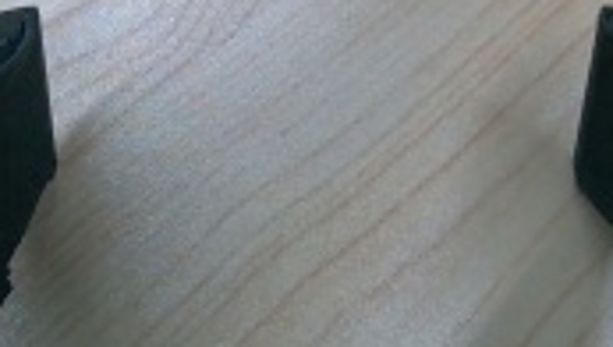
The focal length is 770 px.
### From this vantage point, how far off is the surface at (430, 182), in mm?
It's 103 mm away.

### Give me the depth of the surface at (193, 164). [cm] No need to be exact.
About 10 cm from the camera.

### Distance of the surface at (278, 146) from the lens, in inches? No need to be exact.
That's 4 in.

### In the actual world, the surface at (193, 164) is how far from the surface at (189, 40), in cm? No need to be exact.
About 2 cm, straight-line.

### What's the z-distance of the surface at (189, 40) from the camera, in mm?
I'd say 108 mm.

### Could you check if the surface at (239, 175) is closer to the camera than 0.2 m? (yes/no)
yes

